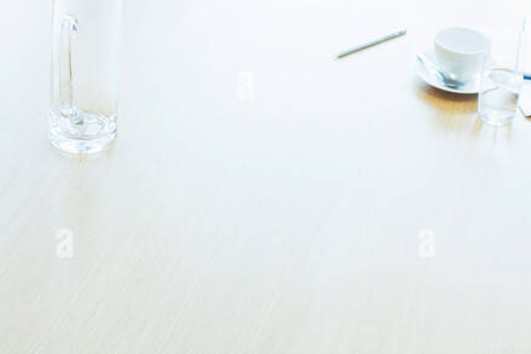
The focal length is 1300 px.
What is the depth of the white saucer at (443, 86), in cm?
202.1
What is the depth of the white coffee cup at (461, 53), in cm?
200.6
